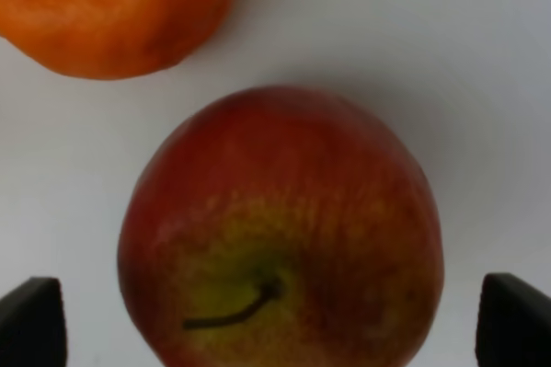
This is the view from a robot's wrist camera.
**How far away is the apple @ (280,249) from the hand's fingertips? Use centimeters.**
1.3

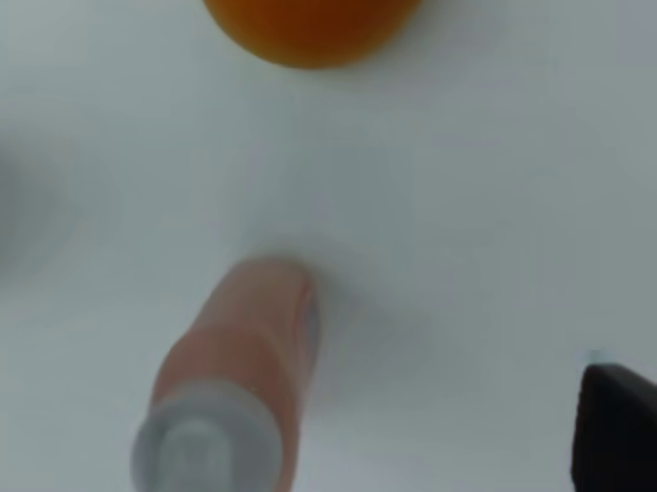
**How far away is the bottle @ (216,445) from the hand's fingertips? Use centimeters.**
2.7

